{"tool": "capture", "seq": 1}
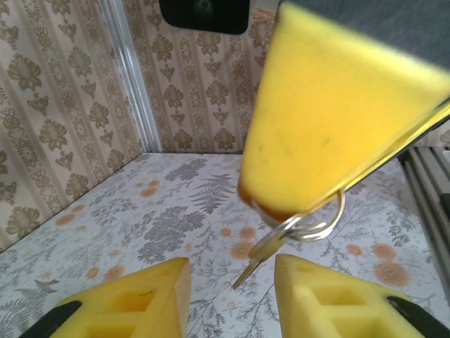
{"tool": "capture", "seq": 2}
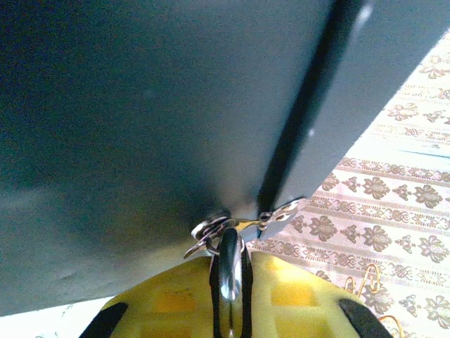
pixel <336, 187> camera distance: 76.2 cm
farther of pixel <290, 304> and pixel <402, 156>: pixel <402, 156>
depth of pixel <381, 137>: 76.7 cm
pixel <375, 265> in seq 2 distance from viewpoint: 66.6 cm
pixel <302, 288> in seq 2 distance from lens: 7.1 cm
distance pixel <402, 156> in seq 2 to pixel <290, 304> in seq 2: 87.7 cm
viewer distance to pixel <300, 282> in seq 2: 7.1 cm
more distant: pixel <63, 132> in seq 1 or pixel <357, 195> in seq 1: pixel <63, 132> in seq 1
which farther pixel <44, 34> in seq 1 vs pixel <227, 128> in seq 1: pixel <227, 128> in seq 1
